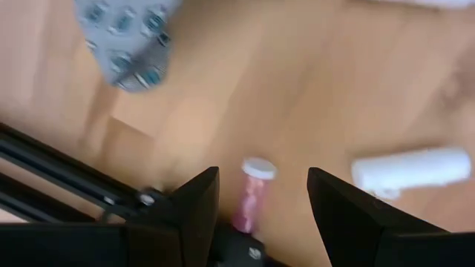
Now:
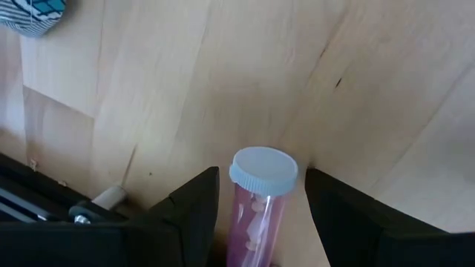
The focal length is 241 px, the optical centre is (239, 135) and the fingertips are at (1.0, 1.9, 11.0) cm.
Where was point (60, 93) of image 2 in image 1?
[138, 122]
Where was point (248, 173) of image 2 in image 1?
[253, 168]
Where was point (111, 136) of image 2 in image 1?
[164, 151]
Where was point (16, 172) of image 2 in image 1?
[93, 175]
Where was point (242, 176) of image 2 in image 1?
[250, 169]
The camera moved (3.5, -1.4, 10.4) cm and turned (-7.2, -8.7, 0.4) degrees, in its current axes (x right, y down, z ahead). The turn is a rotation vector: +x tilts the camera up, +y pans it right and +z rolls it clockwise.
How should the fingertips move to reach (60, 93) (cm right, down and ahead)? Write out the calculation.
In image 1: (138, 122)
Lens distortion: small
Corrected for the turn = (138, 122) rotated by (7.2, 8.7, -0.4) degrees = (177, 93)
Disparity in x = 177 - 60 = 117 px
Pixels from centre = 177 - 239 = -62 px
Depth = (focal length · move right - pixels from centre · move ahead) / disparity = (241 · 3.5 - (-62) · 10.4) / 117 = (843.5 - (-644.8)) / 117 = 1488.3 / 117 = 12.7 cm
Right of the camera ≈ -9.6 cm
Down from the camera ≈ -2.3 cm
From the fingertips = (right, down, depth) - fingertips = (-9.6, -2.3, 12.7) - (1.0, 1.9, 11.0) = (-10.6, -4.2, 1.7) cm
Between the fingers? no
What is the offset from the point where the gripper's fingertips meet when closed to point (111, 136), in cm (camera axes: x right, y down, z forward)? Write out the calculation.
In image 1: (164, 151)
Lens distortion: small
Corrected for the turn = (164, 151) rotated by (7.2, 8.7, -0.4) degrees = (203, 121)
Disparity in x = 203 - 111 = 92 px
Pixels from centre = 203 - 239 = -36 px
Depth = (focal length · move right - pixels from centre · move ahead) / disparity = (241 · 3.5 - (-36) · 10.4) / 92 = (843.5 - (-374.4)) / 92 = 1217.9 / 92 = 13.2 cm
Right of the camera = (x - centre x) · depth / focal length = (111 - 239) · 13.2 / 241 = -7.0 cm
Down from the camera = (y - centre y) · depth / focal length = (136 - 135) · 13.2 / 241 = 0.1 cm
From the fingertips = (right, down, depth) - fingertips = (-7.0, 0.1, 13.2) - (1.0, 1.9, 11.0) = (-8.0, -1.8, 2.2) cm
Between the fingers? no
